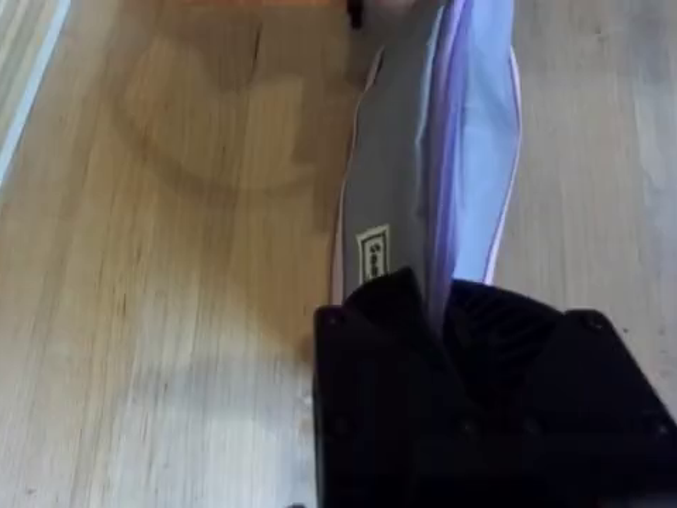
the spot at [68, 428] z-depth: 259 millimetres.
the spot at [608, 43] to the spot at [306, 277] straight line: 238 millimetres.
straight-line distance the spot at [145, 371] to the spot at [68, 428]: 48 millimetres.
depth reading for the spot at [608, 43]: 331 millimetres.
